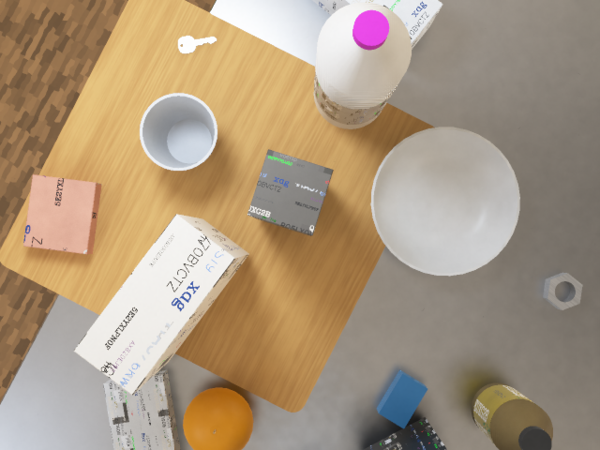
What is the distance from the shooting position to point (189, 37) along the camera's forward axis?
3.283 ft

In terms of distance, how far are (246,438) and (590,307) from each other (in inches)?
17.27

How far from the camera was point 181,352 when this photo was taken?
0.998 m

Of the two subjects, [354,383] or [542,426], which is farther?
[354,383]

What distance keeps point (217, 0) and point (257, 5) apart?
49mm

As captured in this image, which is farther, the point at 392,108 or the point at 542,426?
the point at 392,108

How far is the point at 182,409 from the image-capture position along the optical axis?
0.998 m

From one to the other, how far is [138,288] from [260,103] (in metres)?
0.317

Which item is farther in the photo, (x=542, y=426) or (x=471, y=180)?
(x=471, y=180)

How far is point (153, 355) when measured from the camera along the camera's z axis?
785 mm

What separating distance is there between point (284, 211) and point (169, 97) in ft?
0.718

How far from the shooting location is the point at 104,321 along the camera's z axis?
78.6 centimetres

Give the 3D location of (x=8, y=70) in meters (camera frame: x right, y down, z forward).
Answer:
(-0.607, -0.322, 1.730)

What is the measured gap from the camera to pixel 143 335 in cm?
78.6

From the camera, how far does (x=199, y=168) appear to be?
1002 millimetres

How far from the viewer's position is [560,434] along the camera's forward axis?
996 mm

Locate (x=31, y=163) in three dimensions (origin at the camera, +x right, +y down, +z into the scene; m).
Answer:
(-0.559, -0.128, 1.727)
